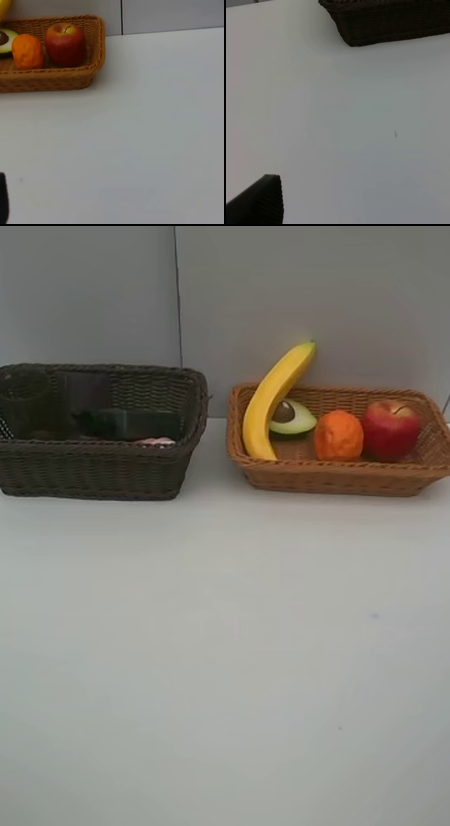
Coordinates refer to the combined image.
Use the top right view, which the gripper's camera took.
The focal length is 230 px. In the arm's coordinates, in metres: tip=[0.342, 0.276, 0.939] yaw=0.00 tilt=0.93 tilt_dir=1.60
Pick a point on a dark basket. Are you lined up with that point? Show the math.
Dark basket: at (405, 21)
Going straight down, the gripper lands at: (368, 220)
Error right in the picture: about 0.069 m
Error up in the picture: about 0.316 m
Picture right, in the arm's axes = (cos(yaw), sin(yaw)) = (cos(0.00), sin(0.00)) = (1.000, 0.000)
Picture up, in the arm's axes = (-sin(yaw), cos(yaw)) = (0.000, 1.000)
Move = error right * picture right + error up * picture up = 0.069 * (1.000, 0.000) + 0.316 * (0.000, 1.000) = (0.069, 0.316) m
Target = tip + move = (0.342, 0.276) + (0.069, 0.316) = (0.411, 0.592) m
Length of the move = sqrt(0.069^2 + 0.316^2) = 0.323 m
Lined up (within 0.02 m)? 0.323 >= 0.02, so no
